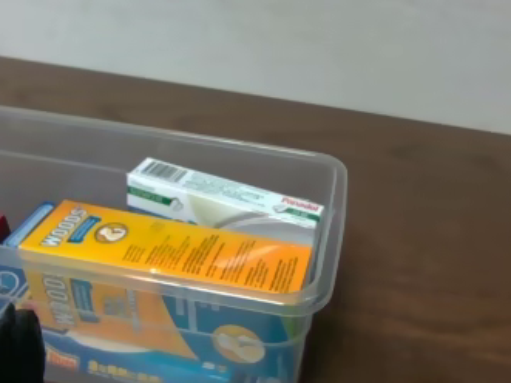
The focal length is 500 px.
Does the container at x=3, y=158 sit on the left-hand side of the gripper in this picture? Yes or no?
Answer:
Yes.
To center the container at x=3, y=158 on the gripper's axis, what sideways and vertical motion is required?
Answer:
199 millimetres to the left, then 64 millimetres down.
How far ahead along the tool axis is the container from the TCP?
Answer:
244 millimetres.
